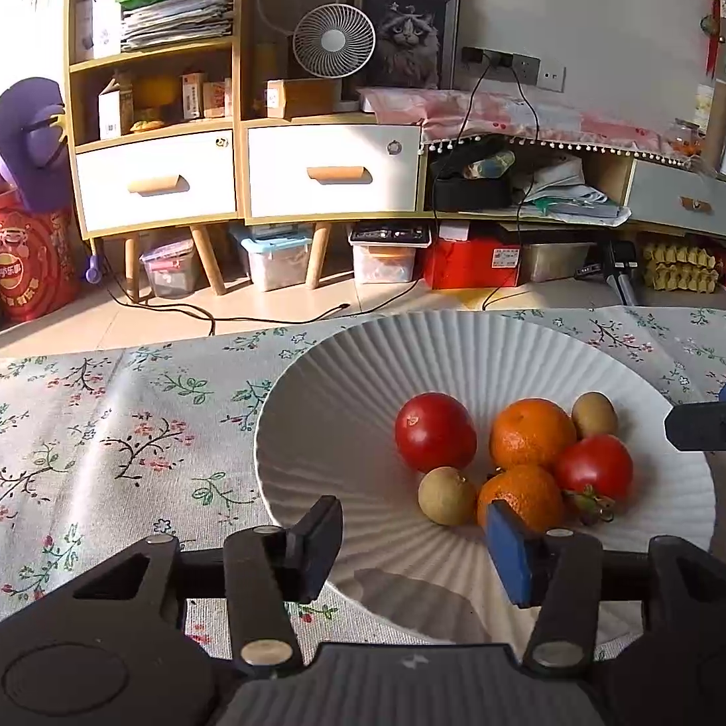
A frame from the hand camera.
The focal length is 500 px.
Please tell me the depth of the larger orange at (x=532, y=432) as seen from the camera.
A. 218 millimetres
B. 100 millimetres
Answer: A. 218 millimetres
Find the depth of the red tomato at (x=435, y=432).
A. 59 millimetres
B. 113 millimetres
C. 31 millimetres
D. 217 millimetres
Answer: D. 217 millimetres
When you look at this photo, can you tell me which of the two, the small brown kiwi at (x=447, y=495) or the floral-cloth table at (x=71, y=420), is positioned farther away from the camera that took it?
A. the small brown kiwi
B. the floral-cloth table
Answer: B. the floral-cloth table
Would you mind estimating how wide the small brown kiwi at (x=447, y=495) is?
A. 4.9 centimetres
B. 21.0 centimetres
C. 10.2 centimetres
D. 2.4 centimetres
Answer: D. 2.4 centimetres
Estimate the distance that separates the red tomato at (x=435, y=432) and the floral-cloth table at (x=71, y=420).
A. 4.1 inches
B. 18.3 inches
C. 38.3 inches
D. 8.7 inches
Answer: D. 8.7 inches
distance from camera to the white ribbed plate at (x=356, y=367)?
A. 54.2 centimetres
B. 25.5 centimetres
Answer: B. 25.5 centimetres
